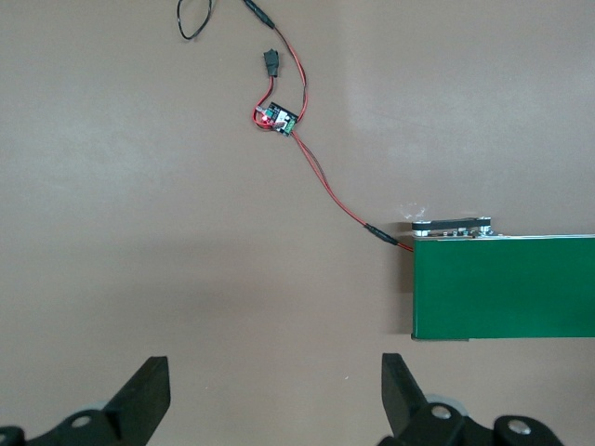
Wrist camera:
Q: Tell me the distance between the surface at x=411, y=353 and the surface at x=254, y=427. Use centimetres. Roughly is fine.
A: Approx. 31 cm.
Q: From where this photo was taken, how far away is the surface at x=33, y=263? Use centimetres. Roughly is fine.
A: Approx. 62 cm.
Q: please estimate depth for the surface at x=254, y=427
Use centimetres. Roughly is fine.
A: Approx. 64 cm.
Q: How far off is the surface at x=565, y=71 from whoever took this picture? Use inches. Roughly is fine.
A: Approx. 21 in.
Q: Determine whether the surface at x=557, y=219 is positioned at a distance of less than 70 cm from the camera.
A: Yes.
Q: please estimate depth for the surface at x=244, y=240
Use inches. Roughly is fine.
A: Approx. 24 in.
